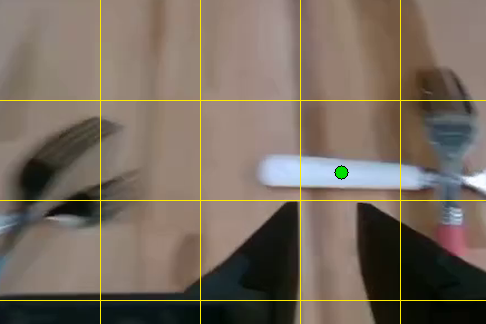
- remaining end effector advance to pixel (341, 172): 3.1 inches
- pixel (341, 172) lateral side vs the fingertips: right
